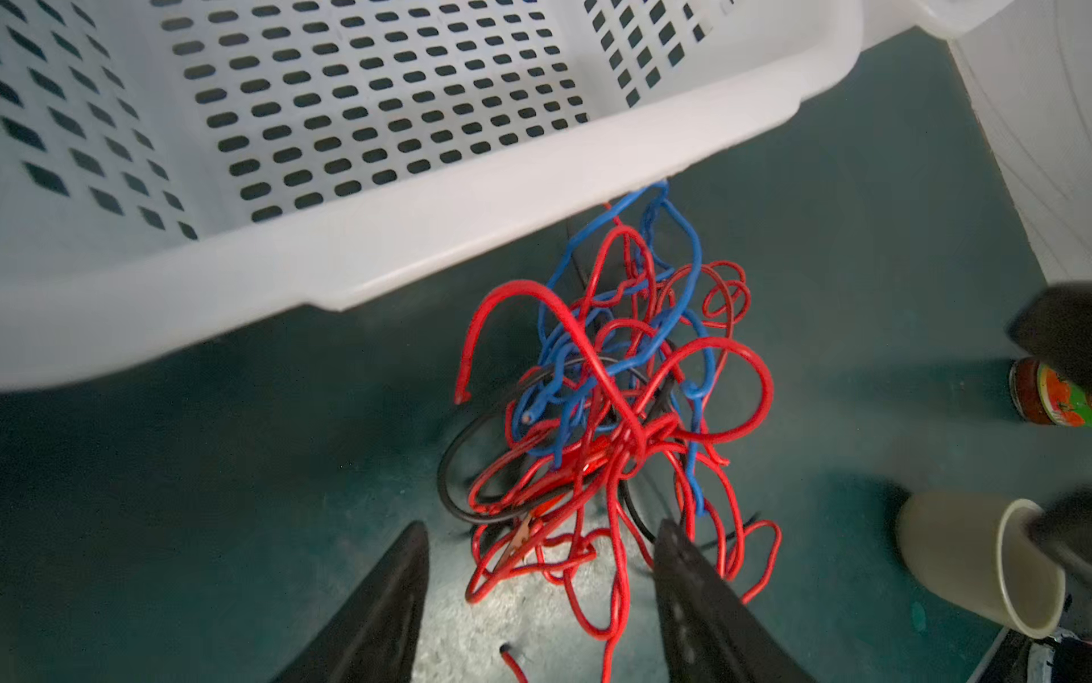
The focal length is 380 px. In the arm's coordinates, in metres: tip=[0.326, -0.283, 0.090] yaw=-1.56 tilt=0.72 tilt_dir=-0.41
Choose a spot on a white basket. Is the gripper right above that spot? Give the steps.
White basket: at (396, 131)
Going straight down, the gripper lands at: (476, 486)
Gap right in the picture ≈ -0.040 m
Gap up in the picture ≈ 0.148 m
Picture right, in the arm's axes = (cos(yaw), sin(yaw)) = (cos(-1.56), sin(-1.56)) = (0.011, -1.000)
Picture up, in the arm's axes = (-sin(yaw), cos(yaw)) = (1.000, 0.011)
Move = gap right × picture right + gap up × picture up = -0.040 × (0.011, -1.000) + 0.148 × (1.000, 0.011) = (0.148, 0.042) m
Goal = tip + move = (0.326, -0.283) + (0.148, 0.042) = (0.474, -0.241) m
Distance to move = √(0.148² + 0.042²) = 0.154 m
Lined up (within 0.02 m)? 0.154 ≥ 0.02, so no
